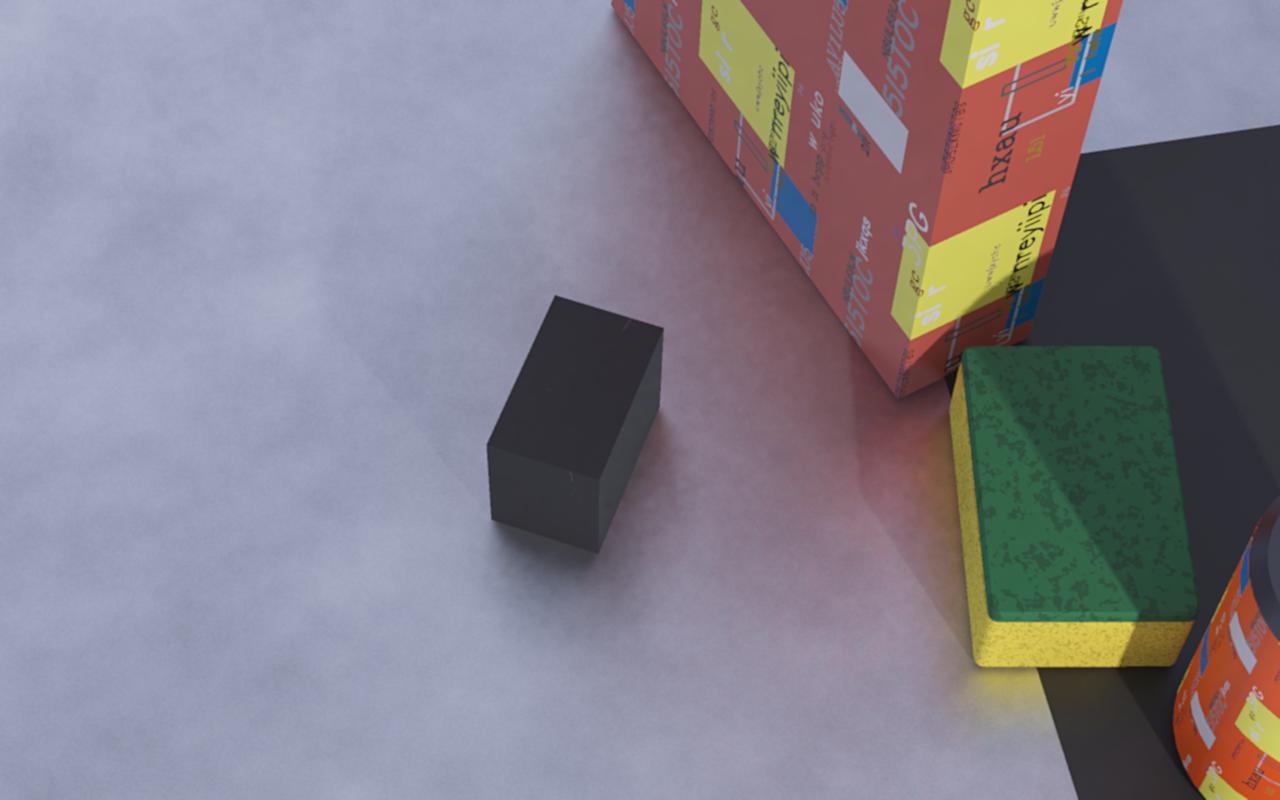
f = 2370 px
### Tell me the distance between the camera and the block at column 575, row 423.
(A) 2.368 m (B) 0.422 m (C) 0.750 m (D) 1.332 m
C

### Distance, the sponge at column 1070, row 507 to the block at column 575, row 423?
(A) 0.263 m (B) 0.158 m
B

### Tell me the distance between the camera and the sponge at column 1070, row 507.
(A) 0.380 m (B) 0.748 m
B

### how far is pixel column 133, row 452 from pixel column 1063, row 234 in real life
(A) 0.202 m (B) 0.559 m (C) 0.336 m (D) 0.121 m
C

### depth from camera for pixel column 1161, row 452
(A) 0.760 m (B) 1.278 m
A

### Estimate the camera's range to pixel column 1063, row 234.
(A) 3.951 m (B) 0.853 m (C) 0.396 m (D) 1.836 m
B

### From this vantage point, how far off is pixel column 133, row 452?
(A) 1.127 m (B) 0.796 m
B

